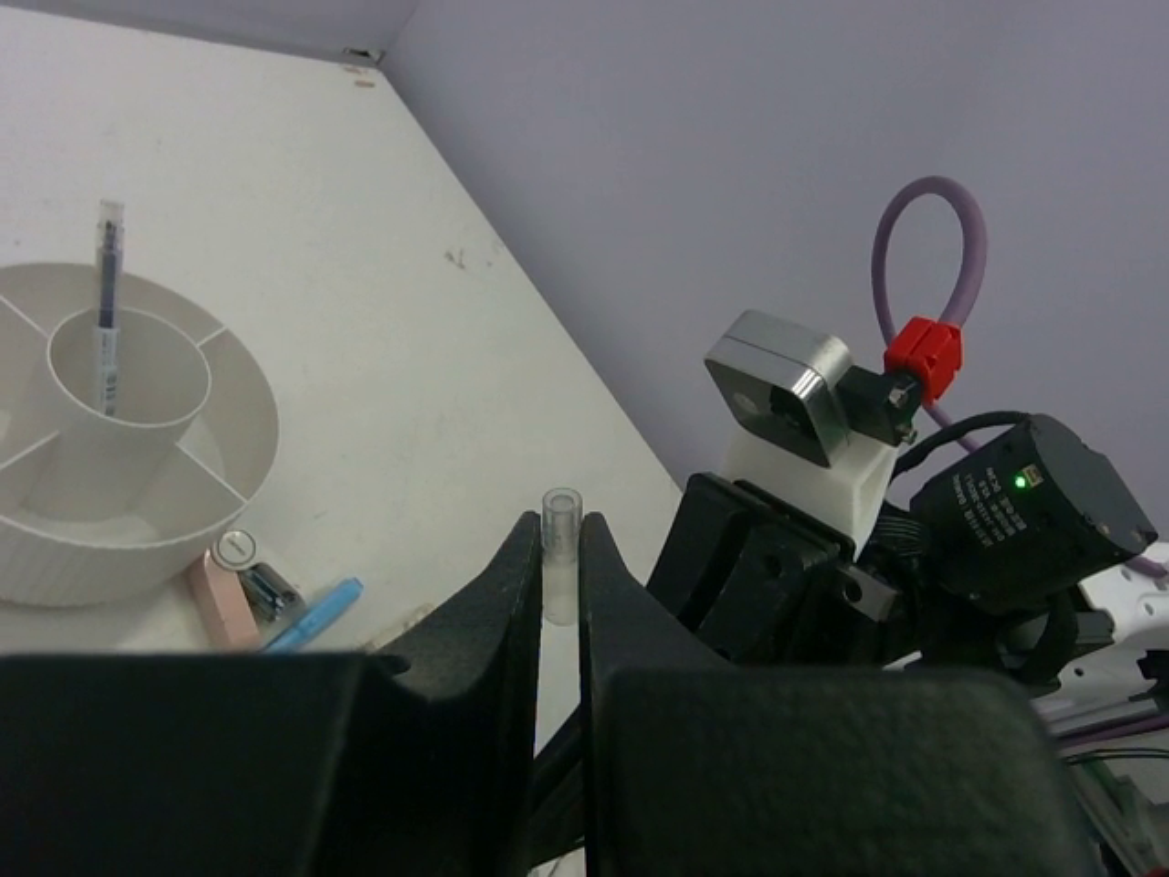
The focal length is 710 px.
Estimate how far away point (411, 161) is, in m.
0.76
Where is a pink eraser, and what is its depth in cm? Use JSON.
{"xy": [216, 589], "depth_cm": 37.5}
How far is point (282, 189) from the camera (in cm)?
59.8
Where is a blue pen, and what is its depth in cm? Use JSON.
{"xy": [331, 607], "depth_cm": 41.5}
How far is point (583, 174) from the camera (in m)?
0.78
